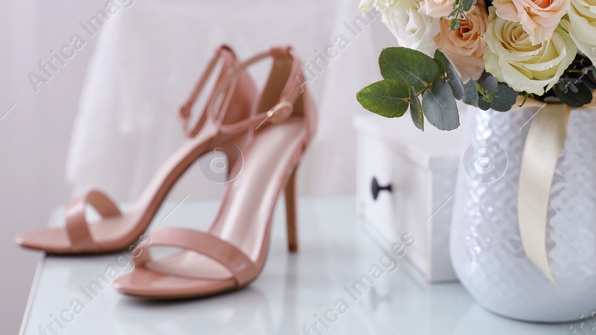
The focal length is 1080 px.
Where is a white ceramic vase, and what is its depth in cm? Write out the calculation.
Position in the image: (569, 218)
Endpoints: (533, 320), (571, 110)
Apparent size = √((571 − 533)² + (320 − 110)²) = 213 px
True size ≈ 17.8 cm
Distance = focal length × true size / apparent size = 1080 × 17.8 / 213 = 90.3 cm
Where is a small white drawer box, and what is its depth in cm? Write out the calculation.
Position in the image: (409, 189)
Endpoints: (388, 119), (434, 279)
Apparent size = √((434 − 388)² + (279 − 119)²) = 166 px
True size ≈ 17.2 cm
Distance = focal length × true size / apparent size = 1080 × 17.2 / 166 = 111.9 cm
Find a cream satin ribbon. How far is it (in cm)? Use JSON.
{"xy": [546, 163], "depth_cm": 86.3}
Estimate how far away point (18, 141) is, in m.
1.882
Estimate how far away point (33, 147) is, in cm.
188.9
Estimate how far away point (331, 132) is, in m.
1.746
